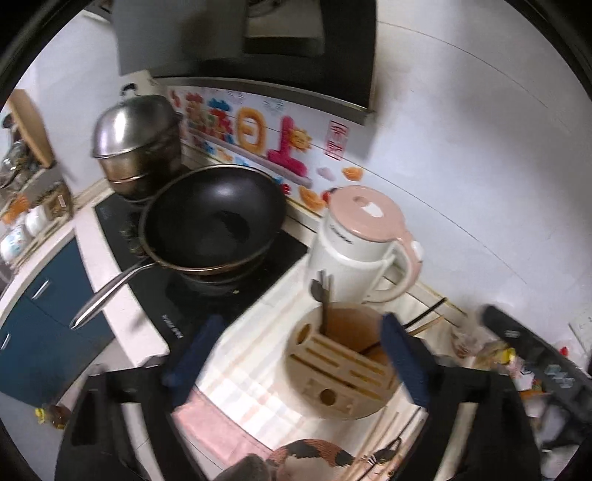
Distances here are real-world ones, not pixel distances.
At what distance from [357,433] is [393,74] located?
2.131 ft

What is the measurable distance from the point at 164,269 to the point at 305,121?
0.48m

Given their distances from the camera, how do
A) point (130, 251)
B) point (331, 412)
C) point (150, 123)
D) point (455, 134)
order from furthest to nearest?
point (130, 251) → point (150, 123) → point (455, 134) → point (331, 412)

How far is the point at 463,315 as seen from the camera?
1.482 feet

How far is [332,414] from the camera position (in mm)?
190

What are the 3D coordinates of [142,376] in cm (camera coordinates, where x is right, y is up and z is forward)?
(-6.1, -4.9, 6.3)

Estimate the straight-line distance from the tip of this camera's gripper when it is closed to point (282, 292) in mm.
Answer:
374

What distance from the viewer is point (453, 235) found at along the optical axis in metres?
0.38

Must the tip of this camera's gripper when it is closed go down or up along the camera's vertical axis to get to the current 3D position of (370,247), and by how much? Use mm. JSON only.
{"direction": "up", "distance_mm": 41}

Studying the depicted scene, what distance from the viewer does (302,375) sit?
214 mm

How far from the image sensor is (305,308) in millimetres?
481

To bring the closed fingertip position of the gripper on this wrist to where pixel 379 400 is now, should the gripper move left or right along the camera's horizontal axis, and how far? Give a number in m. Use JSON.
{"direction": "right", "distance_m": 0.091}

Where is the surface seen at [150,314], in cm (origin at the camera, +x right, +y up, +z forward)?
(-33.0, -14.0, 41.5)

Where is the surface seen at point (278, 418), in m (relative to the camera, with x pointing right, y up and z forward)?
(-0.037, -0.307, 0.333)

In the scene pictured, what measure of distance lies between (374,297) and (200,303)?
36.8 centimetres

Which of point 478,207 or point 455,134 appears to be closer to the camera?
point 455,134

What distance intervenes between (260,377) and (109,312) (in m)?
0.40

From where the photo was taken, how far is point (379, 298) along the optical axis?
16.40 inches

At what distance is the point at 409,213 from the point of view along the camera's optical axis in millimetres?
422

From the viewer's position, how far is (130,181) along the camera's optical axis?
1.597 ft

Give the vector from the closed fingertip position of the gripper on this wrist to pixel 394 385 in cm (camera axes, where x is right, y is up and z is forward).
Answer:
(11.2, -12.1, 8.2)

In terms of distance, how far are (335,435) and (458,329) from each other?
1.304 feet

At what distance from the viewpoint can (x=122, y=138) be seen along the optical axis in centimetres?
39.5

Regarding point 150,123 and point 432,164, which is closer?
point 432,164

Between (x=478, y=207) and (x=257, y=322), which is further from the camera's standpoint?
(x=257, y=322)

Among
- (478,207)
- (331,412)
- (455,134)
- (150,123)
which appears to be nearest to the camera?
(331,412)

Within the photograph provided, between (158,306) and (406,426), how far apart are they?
0.60 meters
